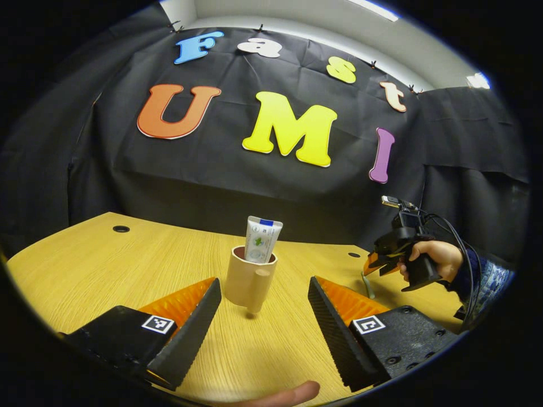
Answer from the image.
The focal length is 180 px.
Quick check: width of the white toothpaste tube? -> Approximately 4.1 centimetres.
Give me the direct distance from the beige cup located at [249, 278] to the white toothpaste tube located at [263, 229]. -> Approximately 8.7 centimetres.
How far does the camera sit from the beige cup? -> Approximately 24.4 centimetres.
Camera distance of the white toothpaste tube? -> Approximately 24.0 centimetres.
